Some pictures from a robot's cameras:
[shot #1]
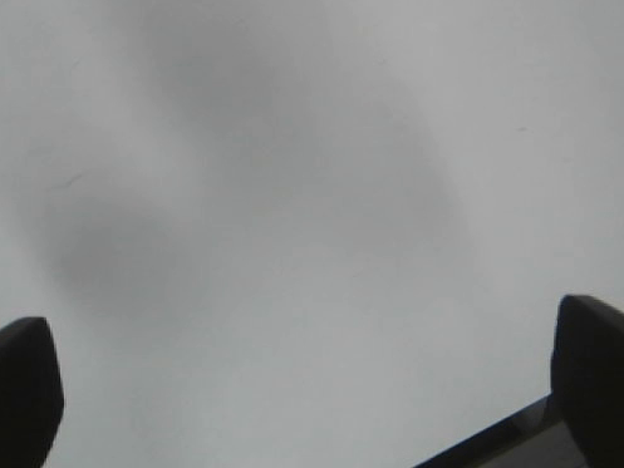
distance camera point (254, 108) 0.25 meters.
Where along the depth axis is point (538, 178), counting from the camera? 0.28 meters.
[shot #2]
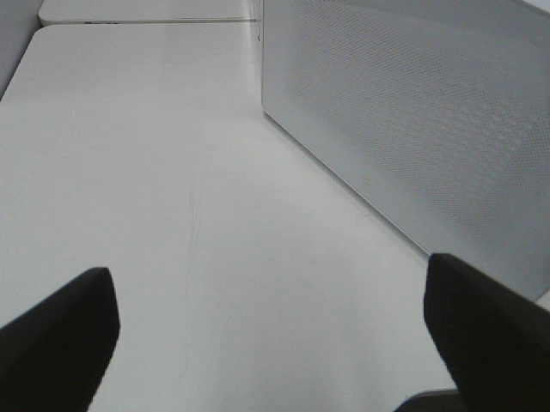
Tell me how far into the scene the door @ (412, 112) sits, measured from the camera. 0.33 meters.
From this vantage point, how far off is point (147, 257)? 0.40 meters.
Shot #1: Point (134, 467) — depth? 0.25 meters.
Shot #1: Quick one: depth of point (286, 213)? 0.26 meters.
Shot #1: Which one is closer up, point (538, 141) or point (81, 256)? Point (81, 256).
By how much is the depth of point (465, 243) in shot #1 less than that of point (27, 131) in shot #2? 0.23 meters.
